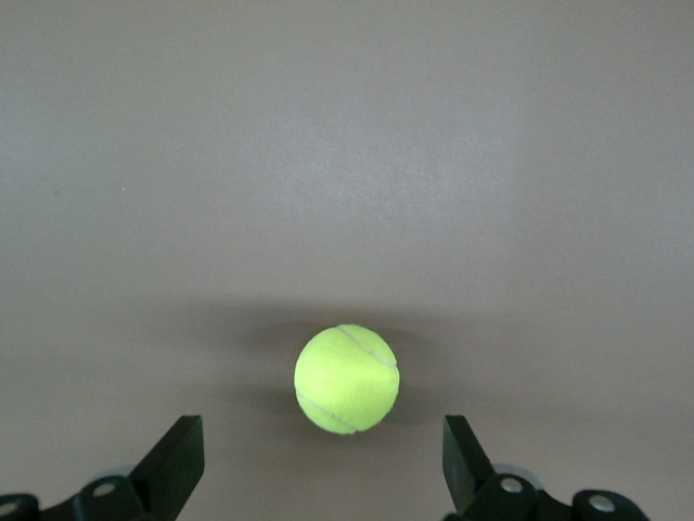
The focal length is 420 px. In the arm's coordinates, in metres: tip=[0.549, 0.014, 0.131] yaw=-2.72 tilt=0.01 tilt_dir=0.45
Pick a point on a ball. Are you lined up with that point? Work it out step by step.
Ball: at (347, 379)
Where the gripper would land: (334, 356)
Gap right in the picture ≈ 0.008 m
Gap up in the picture ≈ -0.012 m
Picture right, in the arm's axes = (cos(yaw), sin(yaw)) = (cos(-2.72), sin(-2.72)) = (-0.912, -0.409)
Picture up, in the arm's axes = (-sin(yaw), cos(yaw)) = (0.409, -0.912)
Move = gap right * picture right + gap up * picture up = 0.008 * (-0.912, -0.409) + (-0.012) * (0.409, -0.912) = (-0.012, 0.008) m
Goal = tip + move = (0.549, 0.014) + (-0.012, 0.008) = (0.537, 0.022) m
Length of the move = sqrt((-0.012)^2 + 0.008^2) = 0.014 m
Lined up (within 0.02 m)? 0.014 < 0.02, so yes
